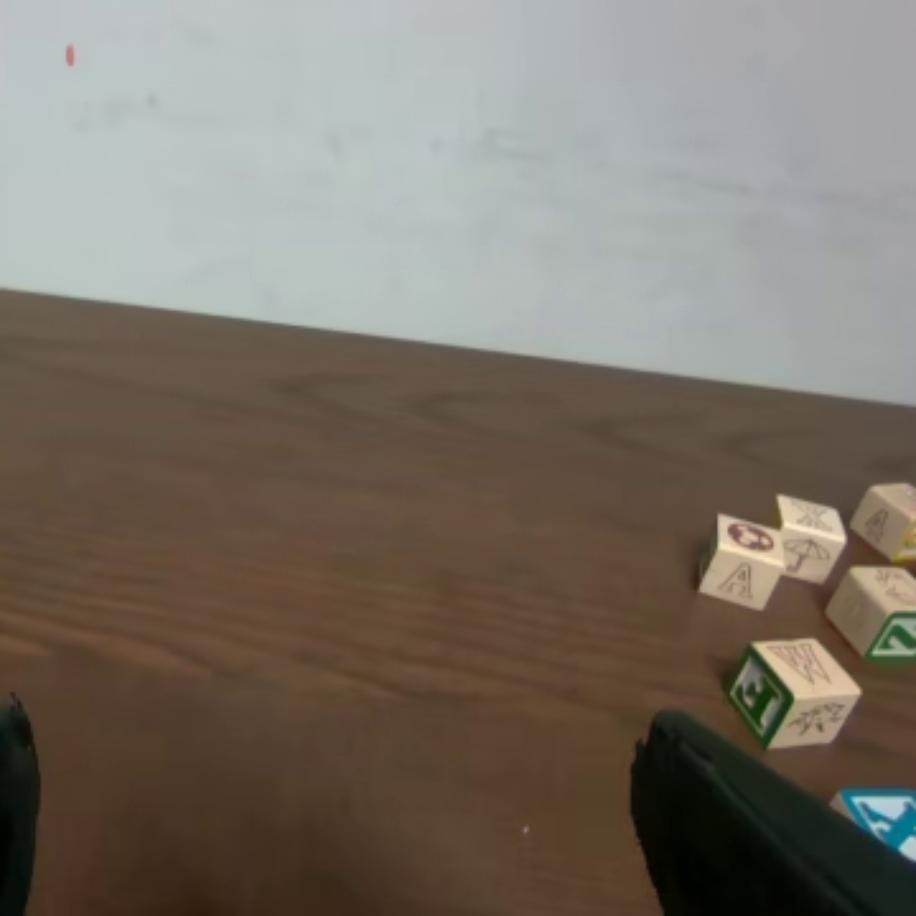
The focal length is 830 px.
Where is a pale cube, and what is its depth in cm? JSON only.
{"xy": [795, 690], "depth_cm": 30.5}
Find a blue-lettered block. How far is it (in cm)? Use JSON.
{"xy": [896, 815], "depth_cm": 26.2}
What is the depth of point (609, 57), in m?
0.511
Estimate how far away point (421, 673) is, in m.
0.335
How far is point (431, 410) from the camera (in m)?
0.526
